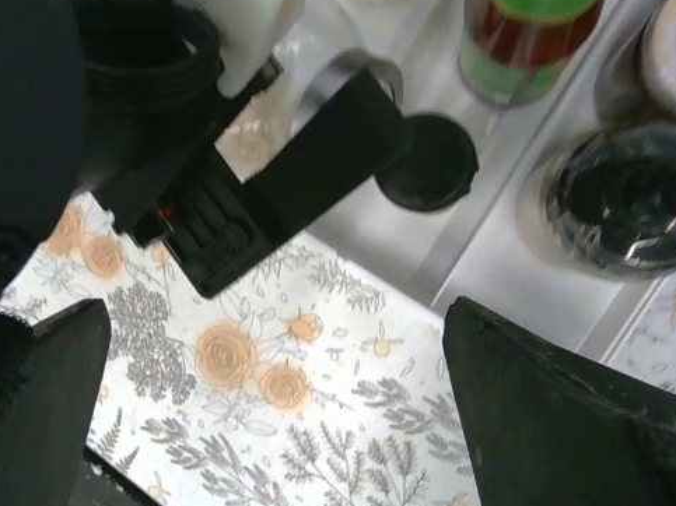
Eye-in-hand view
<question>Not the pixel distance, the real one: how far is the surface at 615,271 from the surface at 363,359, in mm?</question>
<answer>Approx. 163mm</answer>
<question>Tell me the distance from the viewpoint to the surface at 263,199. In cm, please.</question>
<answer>Approx. 17.4cm</answer>
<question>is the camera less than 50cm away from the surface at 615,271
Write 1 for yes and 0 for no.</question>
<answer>1</answer>
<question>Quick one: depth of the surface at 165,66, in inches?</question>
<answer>Approx. 4.9in</answer>
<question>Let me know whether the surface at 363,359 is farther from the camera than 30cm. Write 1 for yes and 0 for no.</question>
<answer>1</answer>
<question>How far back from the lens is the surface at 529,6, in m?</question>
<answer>Approx. 0.215m</answer>
